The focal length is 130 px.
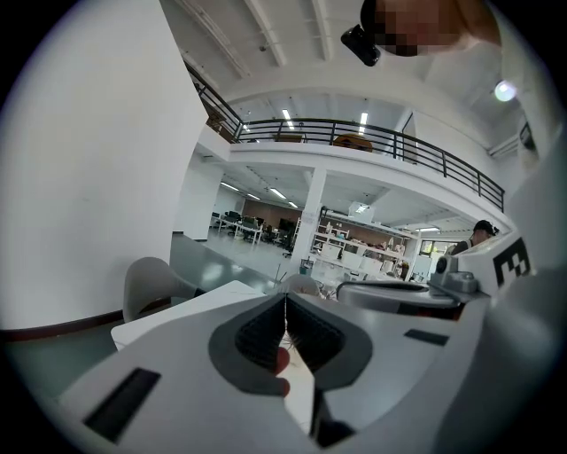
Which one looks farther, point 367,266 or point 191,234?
point 191,234

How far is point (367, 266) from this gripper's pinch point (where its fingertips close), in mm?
2582

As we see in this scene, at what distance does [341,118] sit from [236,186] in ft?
16.94

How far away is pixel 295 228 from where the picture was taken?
5479 mm

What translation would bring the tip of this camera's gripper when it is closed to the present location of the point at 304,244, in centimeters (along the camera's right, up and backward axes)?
(35.7, -27.1, -230.9)

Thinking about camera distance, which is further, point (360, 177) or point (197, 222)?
point (197, 222)

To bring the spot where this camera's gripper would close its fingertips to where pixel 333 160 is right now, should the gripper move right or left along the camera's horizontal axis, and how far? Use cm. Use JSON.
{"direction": "right", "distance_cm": 92.0}

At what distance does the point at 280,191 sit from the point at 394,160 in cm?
385.5

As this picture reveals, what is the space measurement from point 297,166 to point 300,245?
5.154 ft

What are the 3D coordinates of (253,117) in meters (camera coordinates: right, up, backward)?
(-1.450, 5.193, -5.265)

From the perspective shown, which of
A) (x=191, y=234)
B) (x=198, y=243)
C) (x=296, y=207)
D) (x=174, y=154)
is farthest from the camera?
(x=296, y=207)

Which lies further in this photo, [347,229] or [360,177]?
[347,229]

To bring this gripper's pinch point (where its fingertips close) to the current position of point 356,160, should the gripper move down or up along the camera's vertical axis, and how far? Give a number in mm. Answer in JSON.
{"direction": "up", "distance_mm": 1276}

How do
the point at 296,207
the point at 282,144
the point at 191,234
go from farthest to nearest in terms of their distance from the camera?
the point at 296,207
the point at 191,234
the point at 282,144

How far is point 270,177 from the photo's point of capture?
451.3 centimetres

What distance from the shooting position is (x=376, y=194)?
10.507 ft

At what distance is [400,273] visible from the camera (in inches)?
77.80

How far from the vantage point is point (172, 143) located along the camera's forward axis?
812mm

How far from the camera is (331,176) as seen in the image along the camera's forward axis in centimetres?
314.3

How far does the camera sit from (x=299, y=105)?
167.25 inches

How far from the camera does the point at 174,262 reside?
6.471ft

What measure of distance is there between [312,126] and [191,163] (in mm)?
3569

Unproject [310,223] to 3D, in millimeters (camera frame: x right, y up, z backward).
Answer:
(475, 65, -2402)

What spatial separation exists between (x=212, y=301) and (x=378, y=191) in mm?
3846

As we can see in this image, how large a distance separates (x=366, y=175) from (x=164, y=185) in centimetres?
283.8

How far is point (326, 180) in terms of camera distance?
3.49 m

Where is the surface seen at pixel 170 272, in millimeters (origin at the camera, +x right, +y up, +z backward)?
(-688, -280, -645)
